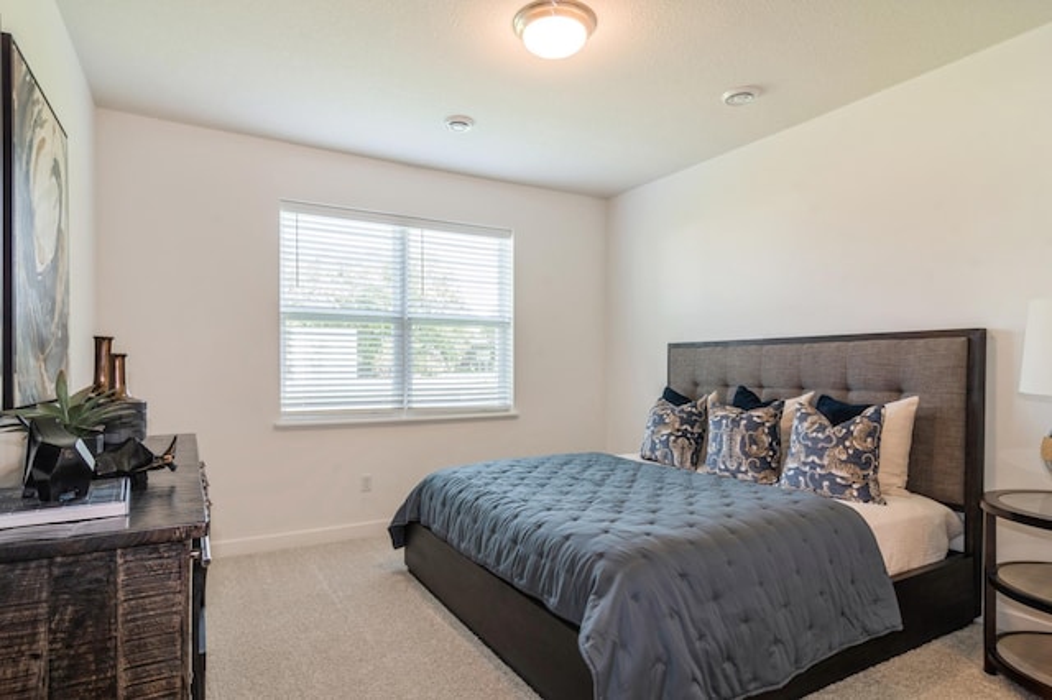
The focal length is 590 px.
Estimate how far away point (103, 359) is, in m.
2.500
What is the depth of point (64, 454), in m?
1.203
